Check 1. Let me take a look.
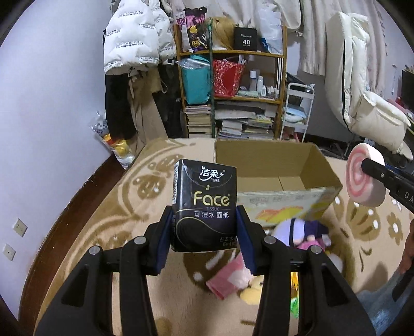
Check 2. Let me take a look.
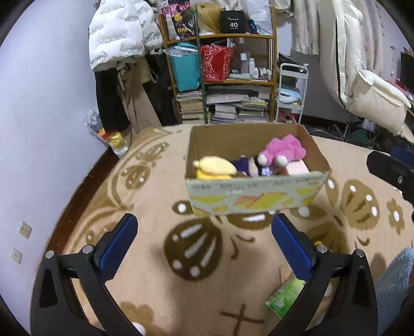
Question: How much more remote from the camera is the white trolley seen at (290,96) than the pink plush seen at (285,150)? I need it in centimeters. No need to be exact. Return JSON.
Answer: {"result_cm": 61}

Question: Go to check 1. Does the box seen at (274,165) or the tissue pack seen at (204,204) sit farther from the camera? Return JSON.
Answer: {"result": "box"}

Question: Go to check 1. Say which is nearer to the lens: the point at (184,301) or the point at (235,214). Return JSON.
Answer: {"result": "point at (235,214)"}

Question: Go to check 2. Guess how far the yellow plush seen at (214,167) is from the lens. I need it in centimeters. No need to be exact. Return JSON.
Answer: {"result_cm": 22}

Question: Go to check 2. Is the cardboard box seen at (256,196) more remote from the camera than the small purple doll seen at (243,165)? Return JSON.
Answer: {"result": false}

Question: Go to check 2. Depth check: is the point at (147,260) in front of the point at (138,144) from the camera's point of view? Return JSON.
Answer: {"result": true}

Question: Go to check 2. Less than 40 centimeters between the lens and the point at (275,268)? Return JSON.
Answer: {"result": true}

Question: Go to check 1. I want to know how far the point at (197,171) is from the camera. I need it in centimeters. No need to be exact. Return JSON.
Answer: {"result_cm": 11}

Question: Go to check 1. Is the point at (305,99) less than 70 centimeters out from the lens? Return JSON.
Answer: {"result": false}

